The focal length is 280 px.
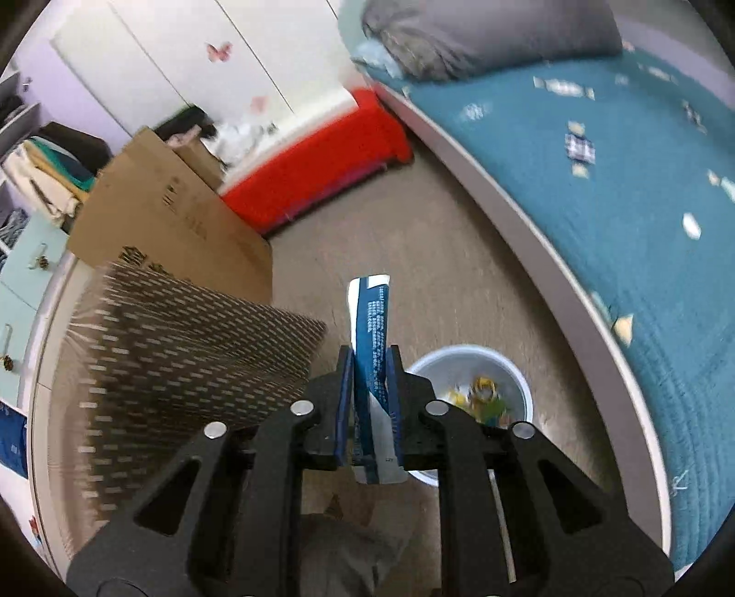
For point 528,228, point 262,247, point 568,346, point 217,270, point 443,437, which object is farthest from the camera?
point 262,247

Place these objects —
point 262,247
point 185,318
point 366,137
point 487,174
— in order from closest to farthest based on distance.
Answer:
1. point 185,318
2. point 487,174
3. point 366,137
4. point 262,247

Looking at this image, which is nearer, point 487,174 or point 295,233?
point 487,174

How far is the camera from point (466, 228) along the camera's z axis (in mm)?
895

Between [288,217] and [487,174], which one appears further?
[288,217]

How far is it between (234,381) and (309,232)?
41.76 inches

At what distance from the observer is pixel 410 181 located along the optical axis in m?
1.124

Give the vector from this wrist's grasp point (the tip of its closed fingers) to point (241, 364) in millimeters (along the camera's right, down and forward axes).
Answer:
(-134, 48, 135)

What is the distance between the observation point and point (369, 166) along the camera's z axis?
112.5cm

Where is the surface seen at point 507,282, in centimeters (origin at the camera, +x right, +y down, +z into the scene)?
(39.5, -0.2, 74.7)

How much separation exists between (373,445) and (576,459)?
698 millimetres

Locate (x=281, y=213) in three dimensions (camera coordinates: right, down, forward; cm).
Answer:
(-39.1, -31.1, 119.4)

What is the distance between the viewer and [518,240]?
17.27 inches

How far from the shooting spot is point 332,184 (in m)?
1.156

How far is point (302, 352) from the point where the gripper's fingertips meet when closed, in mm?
279

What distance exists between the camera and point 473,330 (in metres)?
0.728

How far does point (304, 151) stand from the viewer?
1.003 meters

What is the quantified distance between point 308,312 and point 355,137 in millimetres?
698

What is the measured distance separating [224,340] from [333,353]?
62.9 centimetres

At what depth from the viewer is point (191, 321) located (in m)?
0.239

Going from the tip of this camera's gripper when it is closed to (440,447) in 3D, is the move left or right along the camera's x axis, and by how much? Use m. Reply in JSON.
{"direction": "right", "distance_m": 0.017}

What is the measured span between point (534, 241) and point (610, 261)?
129mm

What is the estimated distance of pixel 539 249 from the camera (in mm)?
366

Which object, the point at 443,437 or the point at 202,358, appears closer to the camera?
the point at 443,437

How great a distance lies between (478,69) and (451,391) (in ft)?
2.784

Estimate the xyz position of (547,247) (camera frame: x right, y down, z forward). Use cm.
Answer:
(24.8, -5.0, 33.8)

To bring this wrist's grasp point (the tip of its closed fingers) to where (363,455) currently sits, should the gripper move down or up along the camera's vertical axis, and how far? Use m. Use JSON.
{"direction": "down", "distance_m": 0.028}
